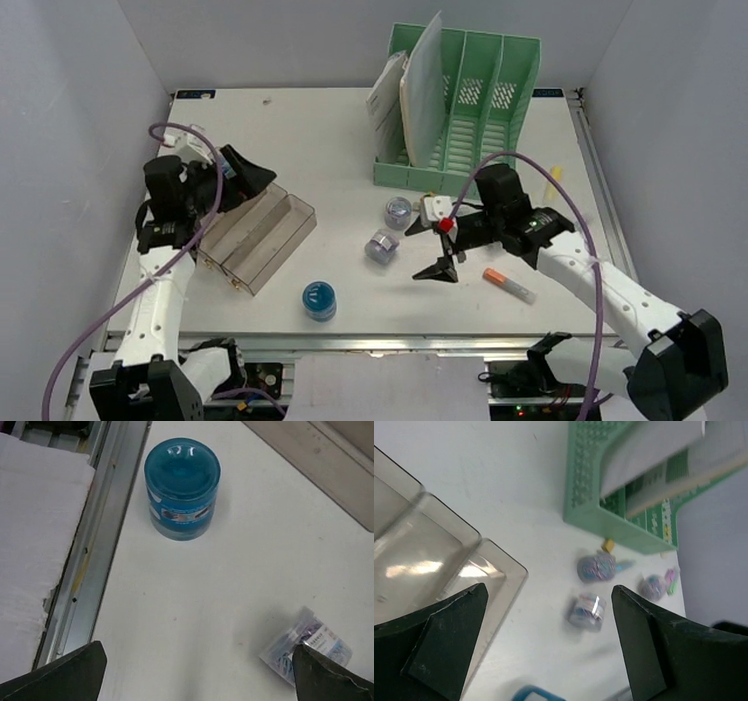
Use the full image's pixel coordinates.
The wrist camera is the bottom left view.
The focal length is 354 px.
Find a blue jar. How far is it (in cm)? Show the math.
Location: (182, 485)
Endpoints: (182, 437), (182, 540)
Size in the image = 540 - 437 = 103 px
Real size ~ 9.1 cm
Distance = focal length * real size / size in the image = 354 * 9.1 / 103 = 31.3 cm
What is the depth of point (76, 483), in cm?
35.9
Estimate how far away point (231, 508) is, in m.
0.371
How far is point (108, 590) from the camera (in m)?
0.332
